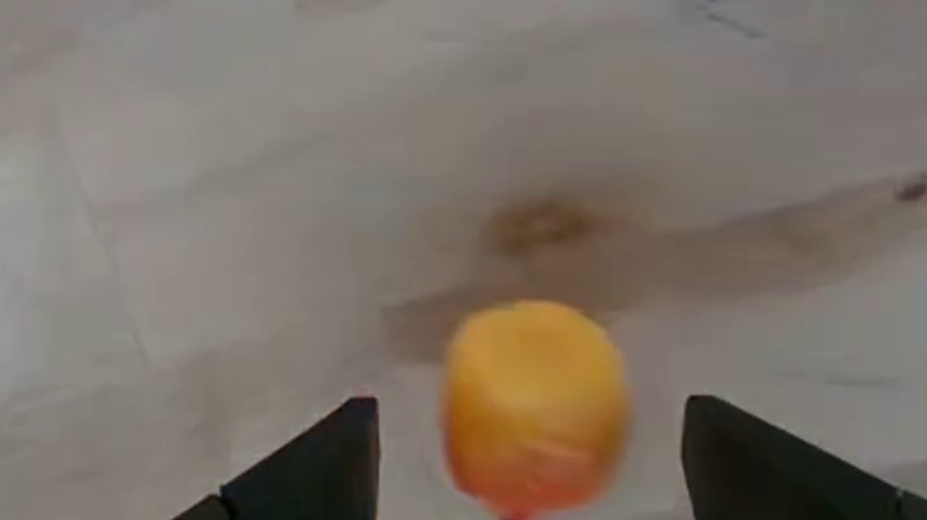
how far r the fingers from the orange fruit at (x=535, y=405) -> approx 1 centimeter
